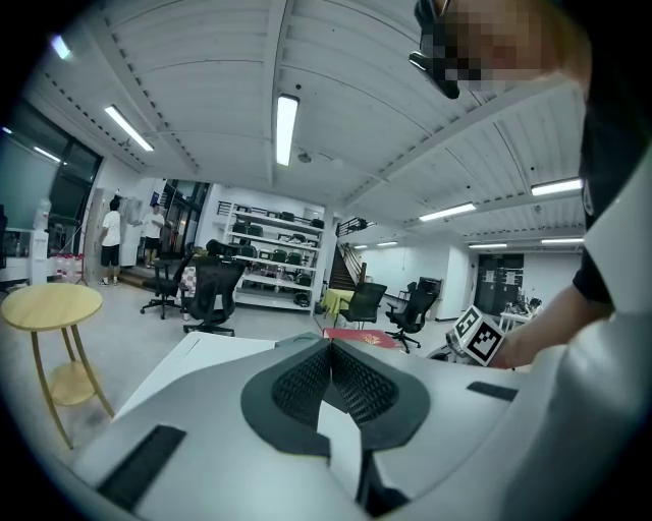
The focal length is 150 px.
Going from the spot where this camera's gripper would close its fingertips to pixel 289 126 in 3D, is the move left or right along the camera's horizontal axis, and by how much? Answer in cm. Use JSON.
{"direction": "left", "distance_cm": 43.0}

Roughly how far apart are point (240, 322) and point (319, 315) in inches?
63.83

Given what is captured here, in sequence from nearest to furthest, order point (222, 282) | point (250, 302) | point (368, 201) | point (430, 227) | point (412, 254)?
point (222, 282) < point (250, 302) < point (368, 201) < point (430, 227) < point (412, 254)

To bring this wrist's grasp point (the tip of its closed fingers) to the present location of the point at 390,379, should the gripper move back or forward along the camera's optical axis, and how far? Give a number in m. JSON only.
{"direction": "back", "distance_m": 0.045}

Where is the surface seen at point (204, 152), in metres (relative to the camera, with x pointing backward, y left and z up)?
(-2.123, 2.419, 2.164)

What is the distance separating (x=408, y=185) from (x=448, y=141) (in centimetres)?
141.8

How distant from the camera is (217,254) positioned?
1317mm

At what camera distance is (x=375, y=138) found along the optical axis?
1718 mm

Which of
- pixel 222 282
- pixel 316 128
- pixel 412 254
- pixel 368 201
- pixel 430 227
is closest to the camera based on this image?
pixel 222 282

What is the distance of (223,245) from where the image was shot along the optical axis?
1.259 metres

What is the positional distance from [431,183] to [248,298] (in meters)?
4.182

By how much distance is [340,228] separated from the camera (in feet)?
20.579

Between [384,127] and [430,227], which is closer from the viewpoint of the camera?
[384,127]

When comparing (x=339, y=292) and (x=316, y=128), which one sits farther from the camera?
(x=339, y=292)

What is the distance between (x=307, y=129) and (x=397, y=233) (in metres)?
4.664

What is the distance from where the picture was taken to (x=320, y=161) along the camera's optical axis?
7.914 ft

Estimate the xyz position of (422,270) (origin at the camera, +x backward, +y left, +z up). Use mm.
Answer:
(-4800, -3213, -258)

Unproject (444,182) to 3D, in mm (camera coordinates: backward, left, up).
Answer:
(-2161, -2055, 1420)

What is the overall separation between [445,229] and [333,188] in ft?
12.135

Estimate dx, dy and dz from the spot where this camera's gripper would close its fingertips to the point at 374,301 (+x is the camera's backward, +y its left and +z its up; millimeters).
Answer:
(-2076, -671, -526)

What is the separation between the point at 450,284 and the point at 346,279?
139.81 inches

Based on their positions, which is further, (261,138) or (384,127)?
(261,138)

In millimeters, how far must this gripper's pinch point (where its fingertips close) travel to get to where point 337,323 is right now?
3108

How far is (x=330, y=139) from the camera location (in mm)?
1885

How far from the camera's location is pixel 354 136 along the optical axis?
175.6 cm

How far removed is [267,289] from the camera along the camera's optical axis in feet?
12.912

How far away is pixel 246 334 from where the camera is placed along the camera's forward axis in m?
1.895
